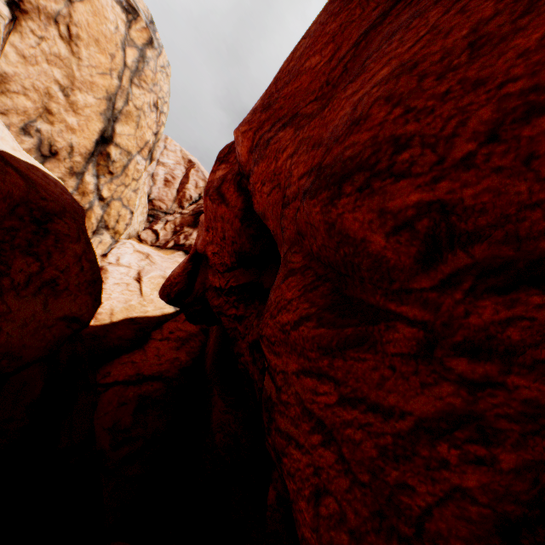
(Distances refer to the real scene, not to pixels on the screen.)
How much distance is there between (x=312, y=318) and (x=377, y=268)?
1000 mm

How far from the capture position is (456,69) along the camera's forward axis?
2025mm

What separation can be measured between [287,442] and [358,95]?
3852 mm

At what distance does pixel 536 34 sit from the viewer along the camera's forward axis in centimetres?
176

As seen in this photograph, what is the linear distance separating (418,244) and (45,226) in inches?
209

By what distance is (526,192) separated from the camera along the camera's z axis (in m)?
1.66

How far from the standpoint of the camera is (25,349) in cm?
472

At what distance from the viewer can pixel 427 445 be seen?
213cm

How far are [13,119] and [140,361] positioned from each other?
557 inches

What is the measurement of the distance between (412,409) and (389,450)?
0.45m

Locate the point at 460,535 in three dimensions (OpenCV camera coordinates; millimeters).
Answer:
(1306, 1827, 1896)

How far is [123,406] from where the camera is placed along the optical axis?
15.3m

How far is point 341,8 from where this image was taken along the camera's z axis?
3771 millimetres

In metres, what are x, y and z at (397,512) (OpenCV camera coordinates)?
(1.02, 1.96, 2.23)

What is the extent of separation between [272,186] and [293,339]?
219 cm

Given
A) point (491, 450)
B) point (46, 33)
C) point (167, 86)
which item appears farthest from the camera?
point (167, 86)

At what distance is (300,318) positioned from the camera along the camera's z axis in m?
3.17

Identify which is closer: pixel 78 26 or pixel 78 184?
pixel 78 26

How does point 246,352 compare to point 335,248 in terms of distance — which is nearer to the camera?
point 335,248

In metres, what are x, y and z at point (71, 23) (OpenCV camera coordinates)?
(-9.94, -12.29, 13.45)

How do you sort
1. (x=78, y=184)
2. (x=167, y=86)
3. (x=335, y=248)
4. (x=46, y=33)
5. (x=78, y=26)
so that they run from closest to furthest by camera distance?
1. (x=335, y=248)
2. (x=46, y=33)
3. (x=78, y=26)
4. (x=78, y=184)
5. (x=167, y=86)

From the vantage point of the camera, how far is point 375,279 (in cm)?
238

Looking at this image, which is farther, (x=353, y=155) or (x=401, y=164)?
(x=353, y=155)
